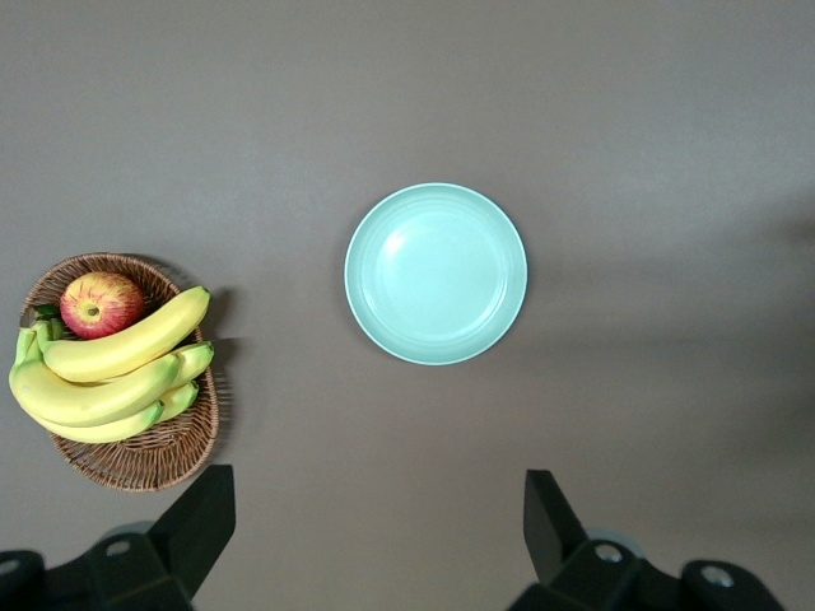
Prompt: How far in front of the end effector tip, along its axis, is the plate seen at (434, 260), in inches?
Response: 15.7

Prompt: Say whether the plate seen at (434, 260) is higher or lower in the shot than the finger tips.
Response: higher

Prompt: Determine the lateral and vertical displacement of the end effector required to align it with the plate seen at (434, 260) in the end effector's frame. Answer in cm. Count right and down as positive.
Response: [3.6, -8.4]

